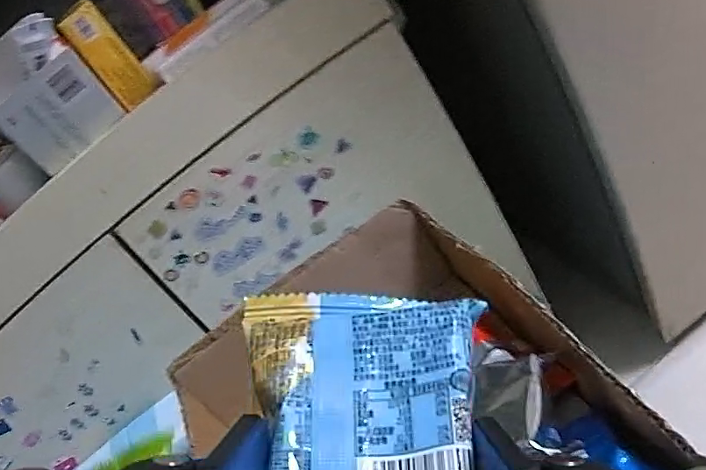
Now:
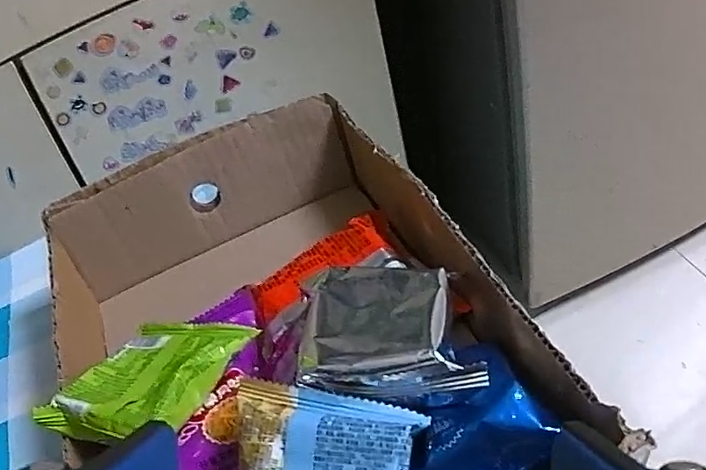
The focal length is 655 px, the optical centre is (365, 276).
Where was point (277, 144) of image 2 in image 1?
[369, 258]
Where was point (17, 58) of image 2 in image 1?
[112, 230]
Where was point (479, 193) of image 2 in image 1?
[588, 242]
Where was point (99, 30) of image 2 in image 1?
[181, 187]
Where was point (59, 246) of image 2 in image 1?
[190, 397]
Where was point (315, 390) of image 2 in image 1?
out of view
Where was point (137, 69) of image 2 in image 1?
[227, 214]
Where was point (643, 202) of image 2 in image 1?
out of view
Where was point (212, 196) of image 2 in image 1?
hidden
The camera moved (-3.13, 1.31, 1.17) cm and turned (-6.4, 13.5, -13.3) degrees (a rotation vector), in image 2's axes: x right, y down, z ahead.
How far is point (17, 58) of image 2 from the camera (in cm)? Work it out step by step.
Same point in image 1: (112, 230)
Lens distortion: too large to triangulate
Depth ~ 38.5 cm
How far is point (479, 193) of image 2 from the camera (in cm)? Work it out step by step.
Same point in image 1: (588, 242)
Lens distortion: too large to triangulate
Depth ~ 64.8 cm
